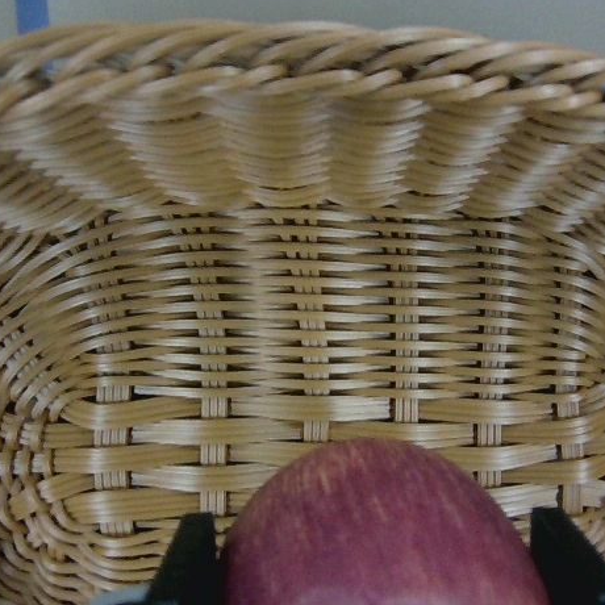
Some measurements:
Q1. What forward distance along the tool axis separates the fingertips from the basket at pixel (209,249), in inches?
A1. 1.7 in

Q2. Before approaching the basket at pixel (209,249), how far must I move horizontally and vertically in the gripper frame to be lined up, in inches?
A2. left by 1.9 in, up by 2.9 in

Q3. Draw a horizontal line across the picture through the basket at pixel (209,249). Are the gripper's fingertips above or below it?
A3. below

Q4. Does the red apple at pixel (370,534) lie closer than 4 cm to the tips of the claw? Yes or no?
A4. yes

